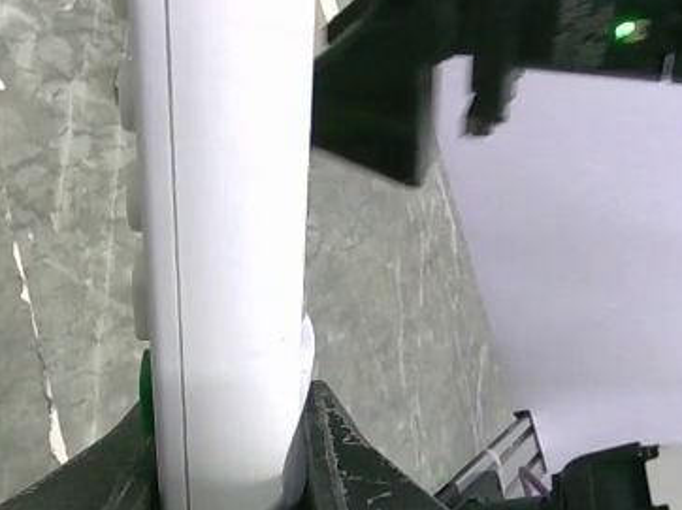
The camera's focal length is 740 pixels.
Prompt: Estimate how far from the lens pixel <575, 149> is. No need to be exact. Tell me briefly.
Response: The distance between the lens and pixel <575, 149> is 80 centimetres.

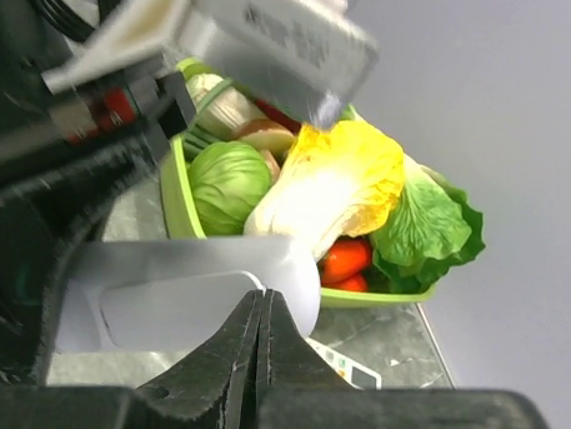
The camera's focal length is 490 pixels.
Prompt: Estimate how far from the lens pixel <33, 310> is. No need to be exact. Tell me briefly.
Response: The distance between the lens and pixel <33, 310> is 15 centimetres.

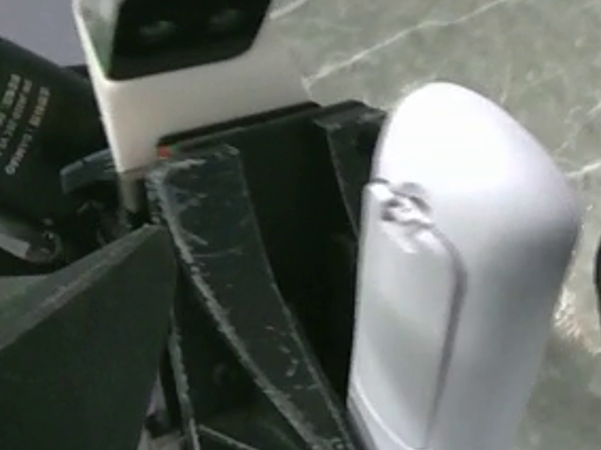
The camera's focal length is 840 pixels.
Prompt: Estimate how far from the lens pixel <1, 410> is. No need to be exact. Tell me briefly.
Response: The distance between the lens and pixel <1, 410> is 9 centimetres.

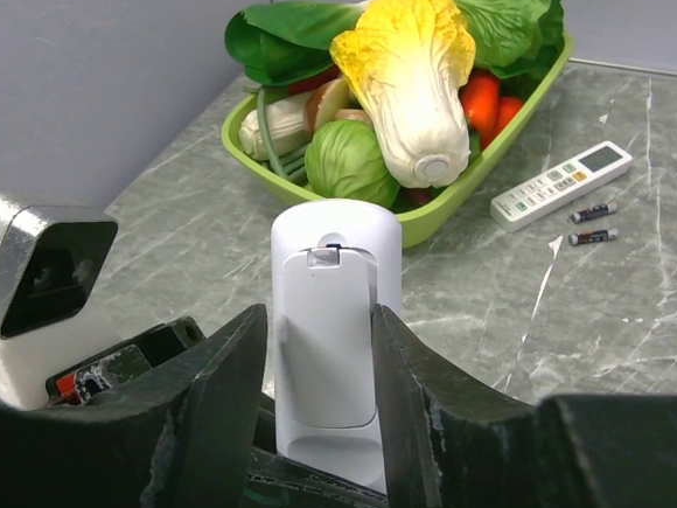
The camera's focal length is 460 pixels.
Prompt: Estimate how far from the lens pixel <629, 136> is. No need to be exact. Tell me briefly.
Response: The distance between the lens and pixel <629, 136> is 50 centimetres.

